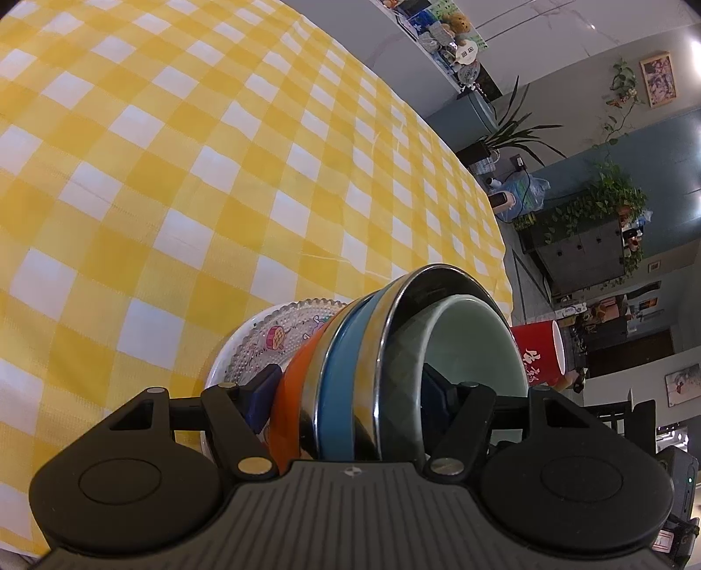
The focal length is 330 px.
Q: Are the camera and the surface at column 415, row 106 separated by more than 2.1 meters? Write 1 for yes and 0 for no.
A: 0
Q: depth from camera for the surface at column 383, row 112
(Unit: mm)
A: 396 millimeters.
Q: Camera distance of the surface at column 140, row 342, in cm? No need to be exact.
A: 13 centimeters.
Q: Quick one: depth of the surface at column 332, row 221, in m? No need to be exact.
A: 0.26 meters.
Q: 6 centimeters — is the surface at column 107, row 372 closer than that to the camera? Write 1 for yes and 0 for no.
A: 0
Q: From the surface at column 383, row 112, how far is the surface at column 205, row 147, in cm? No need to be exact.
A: 29 centimeters.
